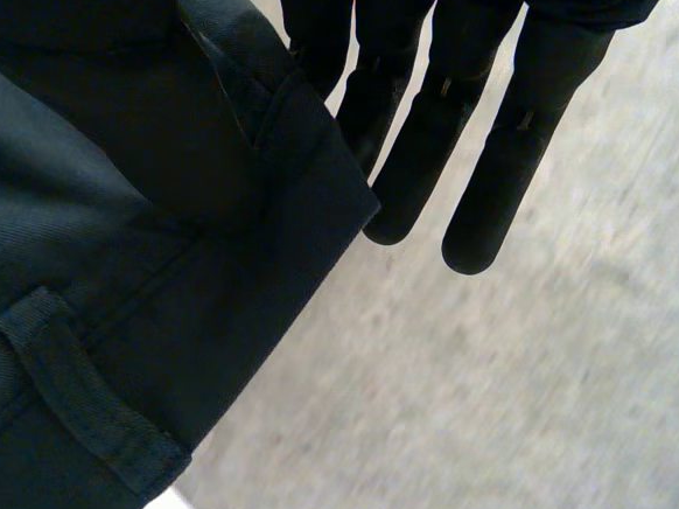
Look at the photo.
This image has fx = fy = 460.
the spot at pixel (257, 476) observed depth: 596 millimeters
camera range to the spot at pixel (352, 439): 578 millimeters
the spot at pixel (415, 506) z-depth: 542 millimeters
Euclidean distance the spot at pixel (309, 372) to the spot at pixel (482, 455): 233 millimeters
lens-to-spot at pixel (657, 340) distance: 528 millimeters
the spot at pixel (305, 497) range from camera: 575 millimeters
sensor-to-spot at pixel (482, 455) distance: 538 millimeters
